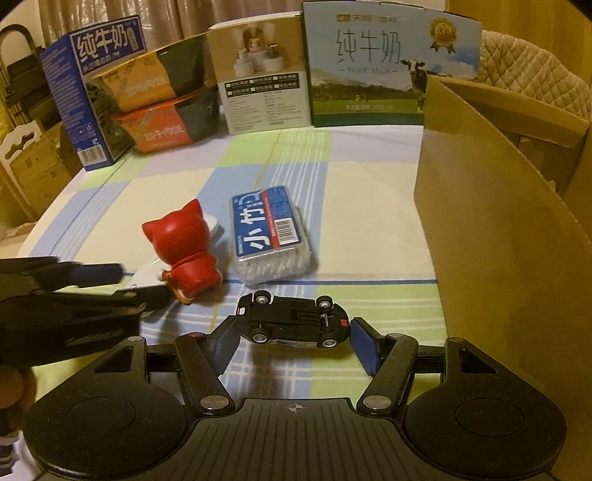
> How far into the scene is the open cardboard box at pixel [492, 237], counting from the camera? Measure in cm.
10.3 centimetres
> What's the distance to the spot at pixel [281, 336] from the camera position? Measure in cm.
13.0 centimetres
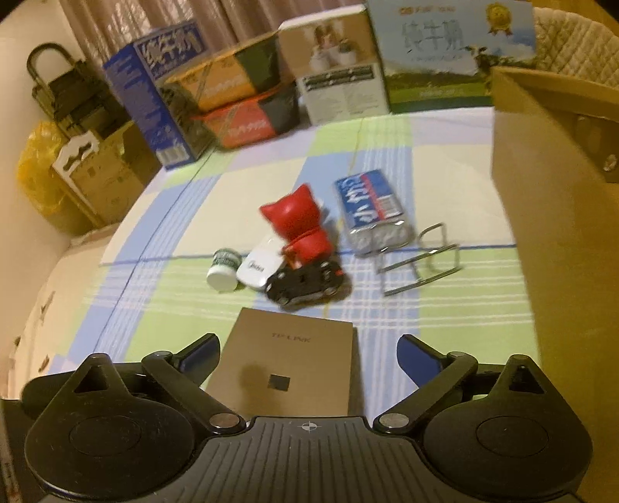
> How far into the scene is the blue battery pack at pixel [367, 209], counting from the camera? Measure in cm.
23.8 centimetres
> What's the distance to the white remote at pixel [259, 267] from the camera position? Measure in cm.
25.8 centimetres
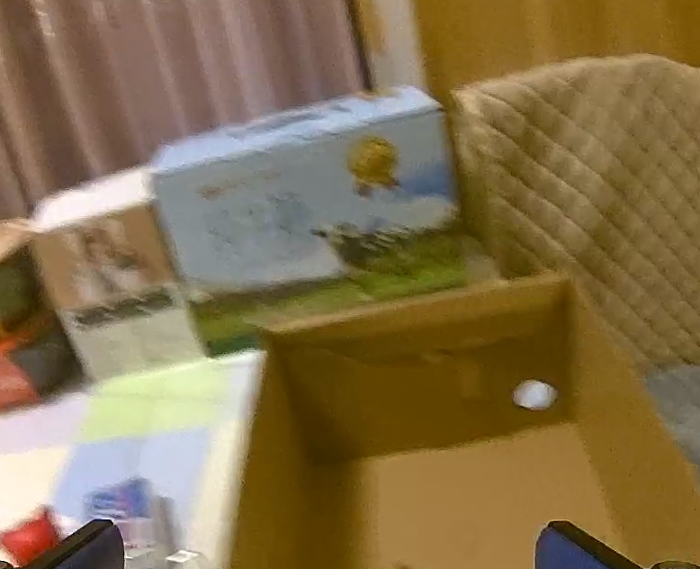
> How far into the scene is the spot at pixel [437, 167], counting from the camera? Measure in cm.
60.4 centimetres
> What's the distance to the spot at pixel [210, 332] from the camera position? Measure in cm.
64.6 centimetres
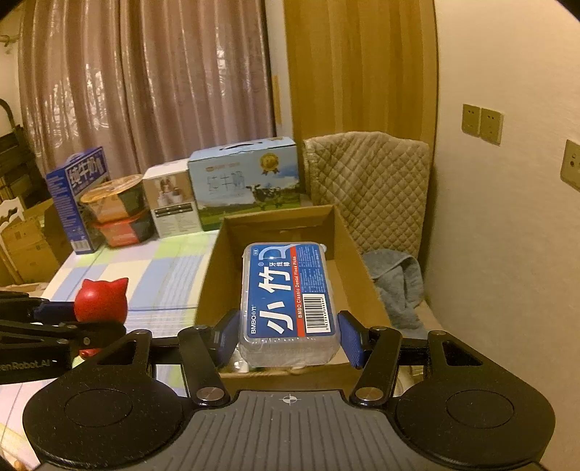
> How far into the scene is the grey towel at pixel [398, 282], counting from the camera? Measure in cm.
79.9 centimetres
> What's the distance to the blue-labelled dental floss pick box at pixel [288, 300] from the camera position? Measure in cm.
13.6 centimetres
